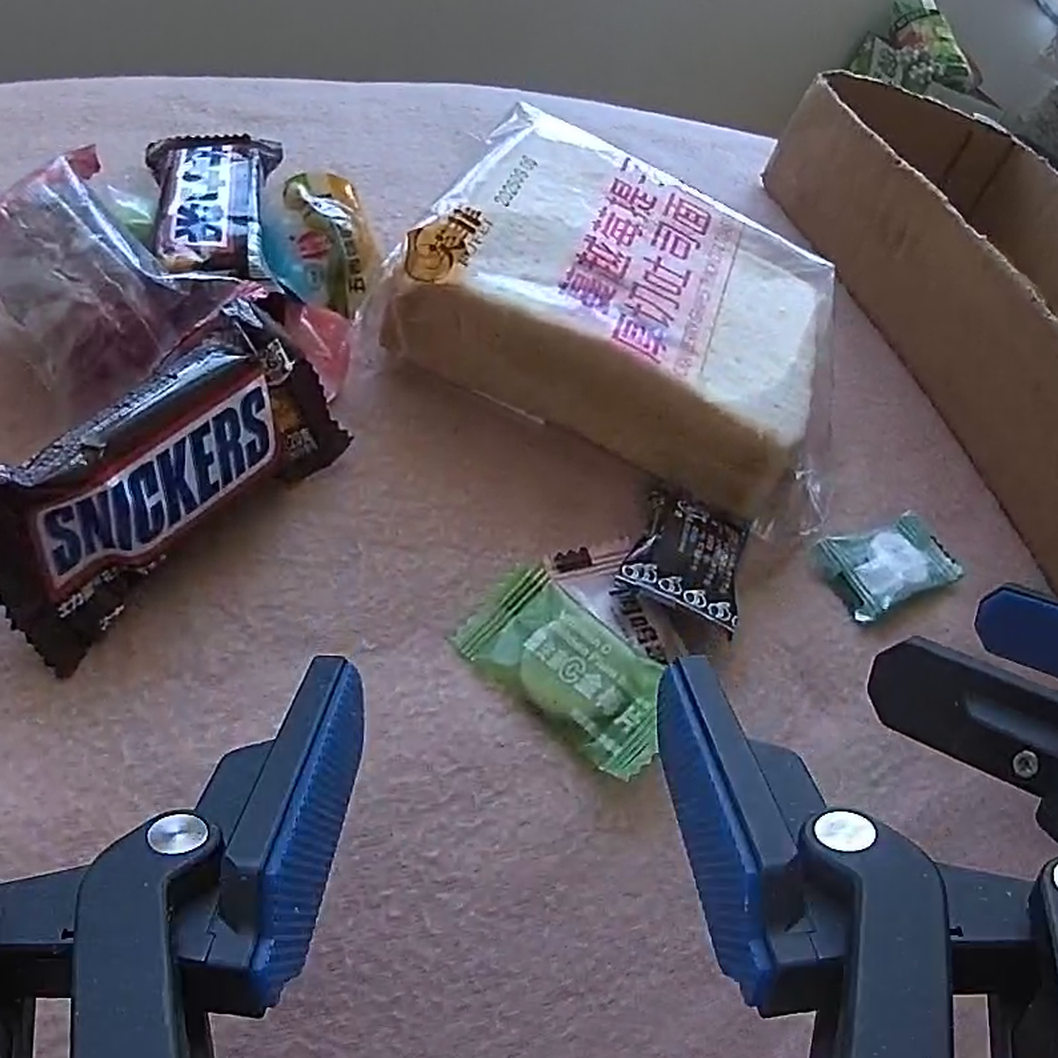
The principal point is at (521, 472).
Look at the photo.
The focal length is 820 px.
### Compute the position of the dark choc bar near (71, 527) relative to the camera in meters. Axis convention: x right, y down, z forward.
(-0.078, 0.011, 0.130)

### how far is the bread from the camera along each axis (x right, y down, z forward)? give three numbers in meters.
(0.015, -0.042, 0.190)

